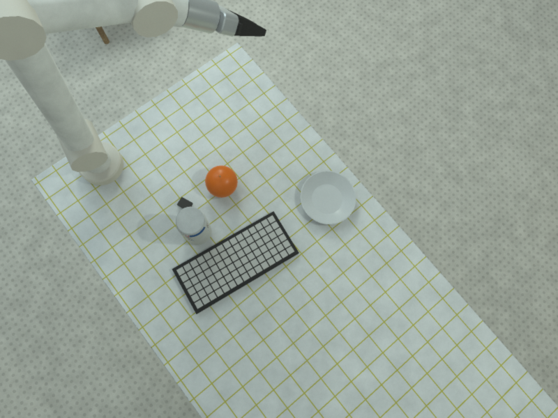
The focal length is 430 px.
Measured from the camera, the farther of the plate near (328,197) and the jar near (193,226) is the plate.
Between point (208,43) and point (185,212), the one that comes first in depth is point (185,212).
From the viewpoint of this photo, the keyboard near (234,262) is 43.3 in away.
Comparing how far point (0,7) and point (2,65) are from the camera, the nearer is point (0,7).
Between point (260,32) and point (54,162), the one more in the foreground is point (260,32).
